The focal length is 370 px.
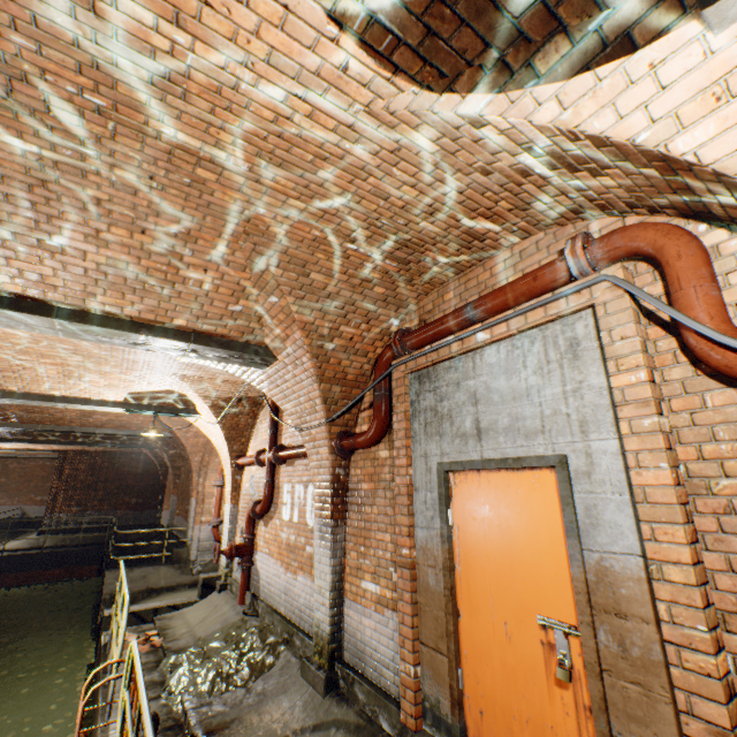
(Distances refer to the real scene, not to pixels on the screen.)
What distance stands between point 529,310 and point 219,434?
8016 millimetres

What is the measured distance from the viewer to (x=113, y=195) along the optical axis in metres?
2.71

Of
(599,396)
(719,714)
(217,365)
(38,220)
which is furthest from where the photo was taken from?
(217,365)

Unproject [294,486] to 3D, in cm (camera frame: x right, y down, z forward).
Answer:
(-129, 205, 639)

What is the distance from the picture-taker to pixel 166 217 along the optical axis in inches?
115

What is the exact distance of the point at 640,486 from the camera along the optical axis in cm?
209

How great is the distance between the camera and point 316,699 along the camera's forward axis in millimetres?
4168

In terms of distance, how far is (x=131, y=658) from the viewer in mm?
3424

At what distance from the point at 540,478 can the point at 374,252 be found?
236 cm

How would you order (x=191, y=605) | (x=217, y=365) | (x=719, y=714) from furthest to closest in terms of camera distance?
(x=191, y=605) > (x=217, y=365) > (x=719, y=714)

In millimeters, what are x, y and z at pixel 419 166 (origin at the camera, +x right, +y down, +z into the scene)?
(340, -1339, 2441)

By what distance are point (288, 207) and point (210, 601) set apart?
8499mm

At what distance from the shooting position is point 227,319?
4238 millimetres

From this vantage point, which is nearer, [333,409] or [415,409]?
[415,409]

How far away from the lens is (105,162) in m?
2.46

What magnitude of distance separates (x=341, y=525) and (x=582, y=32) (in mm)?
4952

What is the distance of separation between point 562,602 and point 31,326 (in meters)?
5.35

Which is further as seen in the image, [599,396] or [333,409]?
[333,409]

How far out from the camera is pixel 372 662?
13.1 feet

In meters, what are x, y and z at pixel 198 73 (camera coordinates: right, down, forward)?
(-0.88, -1.53, 1.90)

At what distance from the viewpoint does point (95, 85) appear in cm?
198

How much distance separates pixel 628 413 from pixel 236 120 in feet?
9.50

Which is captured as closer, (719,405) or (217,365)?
(719,405)
